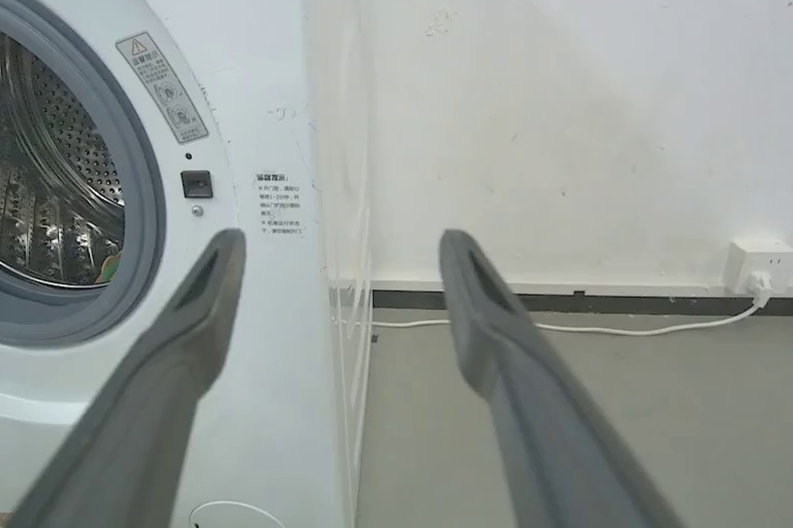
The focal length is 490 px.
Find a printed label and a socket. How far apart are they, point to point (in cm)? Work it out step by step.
Printed label: at (142, 53), depth ≈ 34.0 cm
Socket: at (757, 253), depth ≈ 81.9 cm
Gap across the image ≈ 89.0 cm
Depth gap = 81.9 − 34.0 = 47.9 cm
Distance = √(gap across the image² + depth gap²) = √(89.0² + 47.9²) = 101.1 cm
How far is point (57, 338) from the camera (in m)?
0.47
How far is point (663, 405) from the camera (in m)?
0.73
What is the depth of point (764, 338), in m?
0.84
